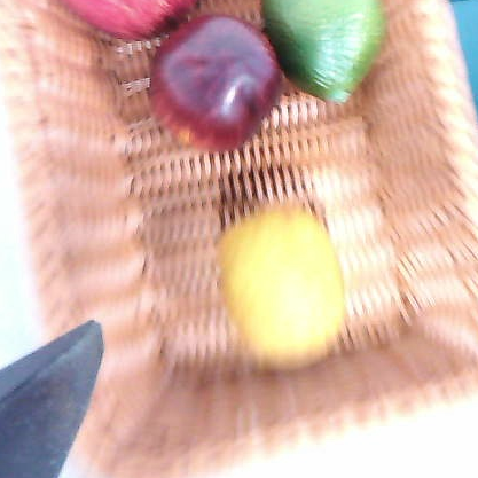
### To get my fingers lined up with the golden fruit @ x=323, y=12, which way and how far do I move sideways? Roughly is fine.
right by 1 cm

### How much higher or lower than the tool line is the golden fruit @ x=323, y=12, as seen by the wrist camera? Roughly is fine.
up by 7 cm

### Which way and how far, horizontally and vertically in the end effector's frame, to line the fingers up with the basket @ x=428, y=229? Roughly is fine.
right by 6 cm and down by 3 cm

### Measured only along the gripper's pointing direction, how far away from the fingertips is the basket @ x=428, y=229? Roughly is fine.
13 cm

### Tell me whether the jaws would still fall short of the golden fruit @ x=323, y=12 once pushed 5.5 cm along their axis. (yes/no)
yes

